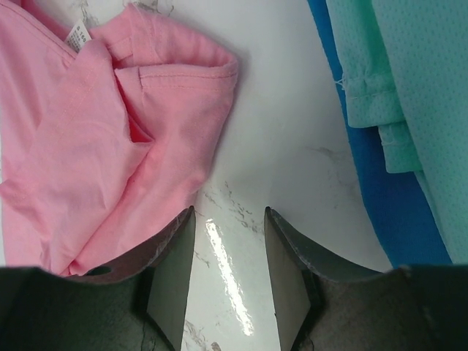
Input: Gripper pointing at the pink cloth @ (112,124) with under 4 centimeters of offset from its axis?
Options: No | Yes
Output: No
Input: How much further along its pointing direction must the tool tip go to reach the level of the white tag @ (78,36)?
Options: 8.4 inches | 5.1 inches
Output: 5.1 inches
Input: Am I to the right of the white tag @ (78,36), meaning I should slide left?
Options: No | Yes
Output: Yes
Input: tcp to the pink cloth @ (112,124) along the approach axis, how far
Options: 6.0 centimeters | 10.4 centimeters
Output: 6.0 centimeters
